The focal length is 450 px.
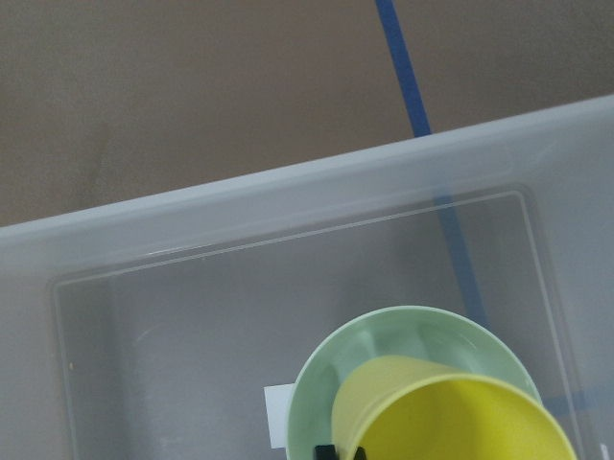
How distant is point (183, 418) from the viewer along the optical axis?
0.26 meters

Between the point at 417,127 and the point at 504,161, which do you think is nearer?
the point at 504,161

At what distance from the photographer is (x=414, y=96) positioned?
10.54 inches

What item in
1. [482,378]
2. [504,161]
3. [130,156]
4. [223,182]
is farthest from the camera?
[130,156]

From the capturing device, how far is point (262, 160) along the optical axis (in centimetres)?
27.3

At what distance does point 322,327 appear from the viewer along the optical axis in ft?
0.85

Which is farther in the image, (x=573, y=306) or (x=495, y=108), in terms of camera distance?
(x=495, y=108)

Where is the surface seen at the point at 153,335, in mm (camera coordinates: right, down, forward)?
(-93, 62, 269)

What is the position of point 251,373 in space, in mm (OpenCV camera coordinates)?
(-33, 82, 261)

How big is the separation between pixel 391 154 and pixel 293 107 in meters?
0.13

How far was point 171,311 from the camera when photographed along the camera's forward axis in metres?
0.27

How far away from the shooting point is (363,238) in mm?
262

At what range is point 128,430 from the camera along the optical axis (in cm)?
26.5

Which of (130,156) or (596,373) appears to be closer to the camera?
(596,373)

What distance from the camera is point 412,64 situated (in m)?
0.27

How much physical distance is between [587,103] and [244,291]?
193 mm

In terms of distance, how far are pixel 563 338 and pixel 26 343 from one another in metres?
0.30

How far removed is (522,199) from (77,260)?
0.26 meters

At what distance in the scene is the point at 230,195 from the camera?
0.594 ft

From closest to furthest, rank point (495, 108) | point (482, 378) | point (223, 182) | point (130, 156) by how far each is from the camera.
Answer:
point (223, 182), point (482, 378), point (495, 108), point (130, 156)

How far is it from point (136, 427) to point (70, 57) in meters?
0.24

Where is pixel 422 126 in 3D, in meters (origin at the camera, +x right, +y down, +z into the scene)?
(0.068, -0.063, 0.266)

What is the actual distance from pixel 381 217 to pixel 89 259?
177 mm
